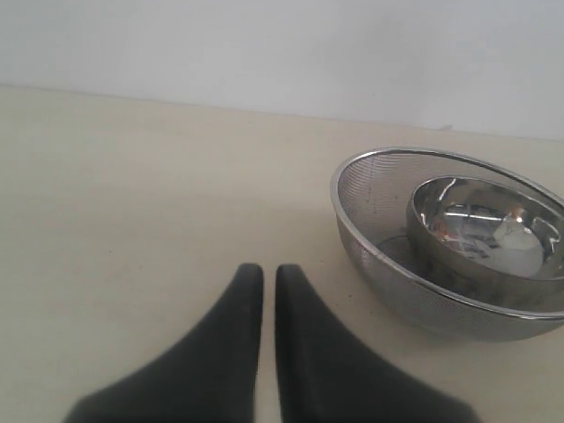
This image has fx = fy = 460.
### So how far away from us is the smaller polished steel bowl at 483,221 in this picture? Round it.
about 35cm

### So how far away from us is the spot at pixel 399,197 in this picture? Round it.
about 40cm

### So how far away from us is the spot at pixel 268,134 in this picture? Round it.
about 59cm

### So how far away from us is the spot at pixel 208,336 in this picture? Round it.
about 8cm

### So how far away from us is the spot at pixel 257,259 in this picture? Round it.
about 37cm

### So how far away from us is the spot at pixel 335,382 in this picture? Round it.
about 6cm

